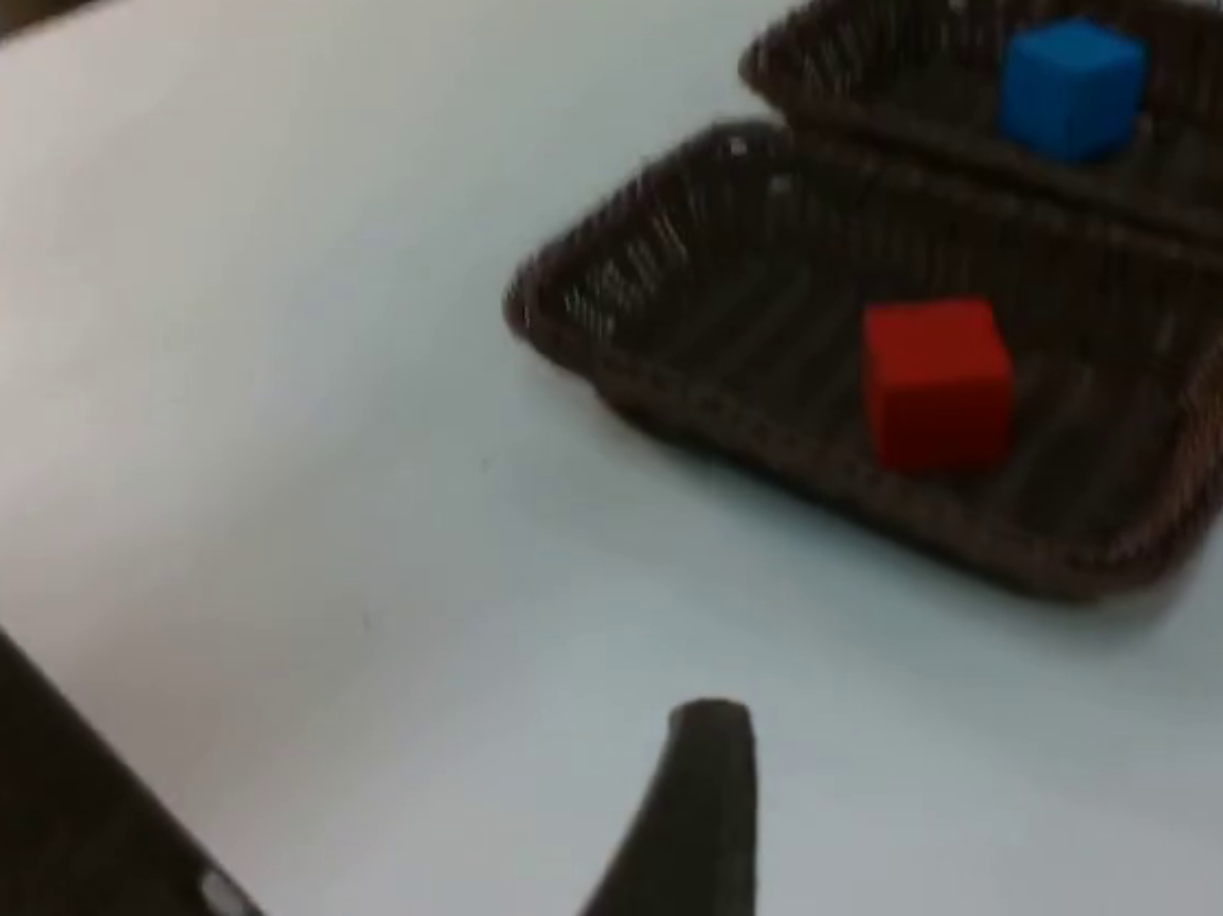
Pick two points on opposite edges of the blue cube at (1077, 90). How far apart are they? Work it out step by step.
Real size ≈ 6.9 cm
Opposite edges: (1002, 79), (1140, 100)
Size in the image = √((1140 − 1002)² + (100 − 79)²) = 140 px
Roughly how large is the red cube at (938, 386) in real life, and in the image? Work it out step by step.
Real size ≈ 6.7 cm
Opposite edges: (934, 302), (942, 469)
Size in the image = √((942 − 934)² + (469 − 302)²) = 167 px
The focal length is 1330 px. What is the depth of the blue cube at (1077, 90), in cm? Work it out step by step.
Distance = focal length × real size ÷ size in the image = 1330 × 6.9 ÷ 140 = 65.5 cm
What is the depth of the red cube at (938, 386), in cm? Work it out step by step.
Distance = focal length × real size ÷ size in the image = 1330 × 6.7 ÷ 167 = 53.4 cm
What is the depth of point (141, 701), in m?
0.49
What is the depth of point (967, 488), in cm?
53.2
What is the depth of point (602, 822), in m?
0.45
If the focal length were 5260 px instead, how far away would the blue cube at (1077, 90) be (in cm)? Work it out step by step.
Distance = focal length × real size ÷ size in the image = 5260 × 6.9 ÷ 140 = 259.2 cm
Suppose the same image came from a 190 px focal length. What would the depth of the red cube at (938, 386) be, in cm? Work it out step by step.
Distance = focal length × real size ÷ size in the image = 190 × 6.7 ÷ 167 = 7.6 cm
